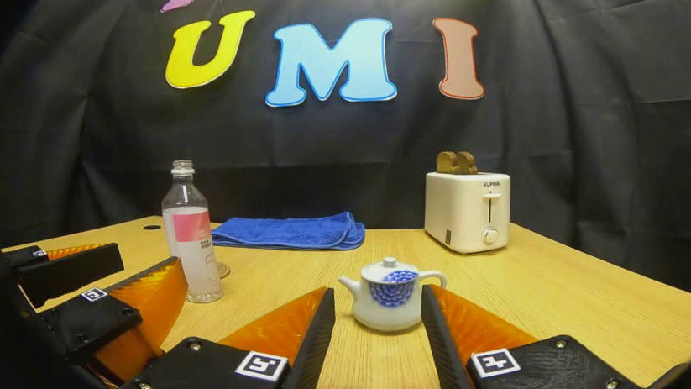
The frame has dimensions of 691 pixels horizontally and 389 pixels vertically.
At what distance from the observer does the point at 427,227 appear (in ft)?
1.95

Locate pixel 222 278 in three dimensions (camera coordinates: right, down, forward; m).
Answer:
(-0.193, 0.149, 0.369)

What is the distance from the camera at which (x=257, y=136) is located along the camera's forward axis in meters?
0.66

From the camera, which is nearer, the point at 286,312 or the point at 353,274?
the point at 286,312

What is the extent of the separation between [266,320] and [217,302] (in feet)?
0.79

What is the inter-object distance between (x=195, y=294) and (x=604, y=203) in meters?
0.88

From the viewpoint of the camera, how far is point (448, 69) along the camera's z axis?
0.64m

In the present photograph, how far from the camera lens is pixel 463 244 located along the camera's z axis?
0.45 metres

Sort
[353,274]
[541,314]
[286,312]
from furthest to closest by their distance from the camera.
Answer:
[353,274]
[541,314]
[286,312]

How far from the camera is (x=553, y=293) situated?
0.25 m

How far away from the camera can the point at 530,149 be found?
63.8cm

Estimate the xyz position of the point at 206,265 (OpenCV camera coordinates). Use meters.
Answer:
(-0.169, 0.099, 0.285)

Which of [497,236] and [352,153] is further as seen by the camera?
[352,153]

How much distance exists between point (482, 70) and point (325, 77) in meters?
0.46

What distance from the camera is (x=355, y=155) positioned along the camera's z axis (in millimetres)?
661

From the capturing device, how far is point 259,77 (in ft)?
2.10

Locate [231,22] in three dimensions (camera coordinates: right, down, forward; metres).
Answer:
(-0.379, -0.590, 0.619)

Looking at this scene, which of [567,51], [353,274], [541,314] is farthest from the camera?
[567,51]

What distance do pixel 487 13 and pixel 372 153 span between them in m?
0.70

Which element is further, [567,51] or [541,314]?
[567,51]

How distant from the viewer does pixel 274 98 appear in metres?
0.64

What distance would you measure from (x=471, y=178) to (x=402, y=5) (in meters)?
0.67

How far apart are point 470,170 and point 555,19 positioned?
745 mm
